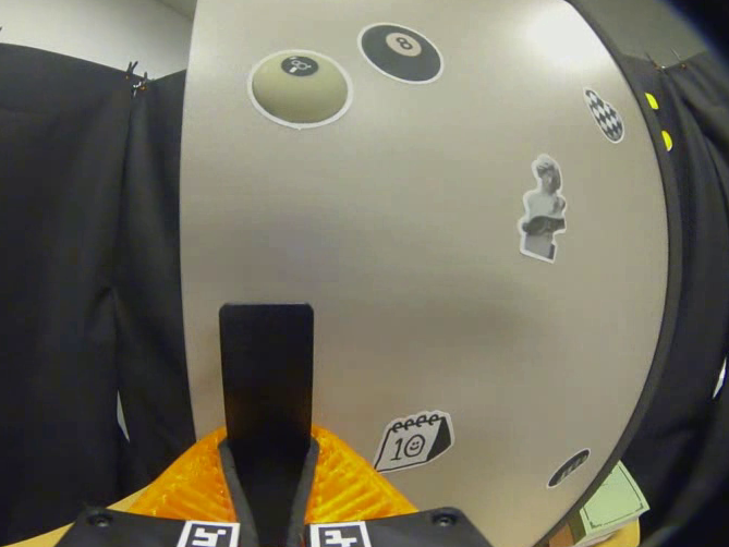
- How far does the camera sit from the door handle @ (267,372) in centimeters?
- About 10.6 centimeters from the camera.
- i need the depth for the spot at pixel (303,97)
Report lengths in centimeters.
- Looks like 12.4 centimeters.
- From the spot at pixel (379,409), how far is the door handle @ (267,372) in centimeters?
- About 5.7 centimeters, straight-line.
- Need depth of the spot at pixel (379,409) from the camera. Report lengths in centimeters.
- Depth: 13.7 centimeters.
- Which is at less depth: the spot at pixel (416,72) or the spot at pixel (263,401)?
- I'd say the spot at pixel (263,401).
